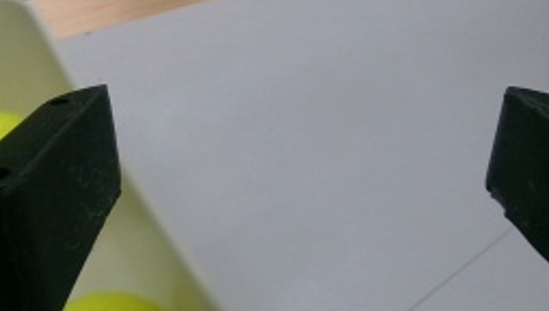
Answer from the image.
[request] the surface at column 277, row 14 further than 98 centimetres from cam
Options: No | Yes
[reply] No
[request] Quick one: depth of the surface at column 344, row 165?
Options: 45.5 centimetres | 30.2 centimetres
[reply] 30.2 centimetres
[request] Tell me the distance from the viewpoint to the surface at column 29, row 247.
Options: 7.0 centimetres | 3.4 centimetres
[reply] 7.0 centimetres
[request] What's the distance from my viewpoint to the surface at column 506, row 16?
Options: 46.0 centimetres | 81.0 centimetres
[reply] 46.0 centimetres
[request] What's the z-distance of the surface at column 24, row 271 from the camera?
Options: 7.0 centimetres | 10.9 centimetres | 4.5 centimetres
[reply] 7.0 centimetres
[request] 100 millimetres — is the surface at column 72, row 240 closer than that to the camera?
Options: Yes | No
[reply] Yes
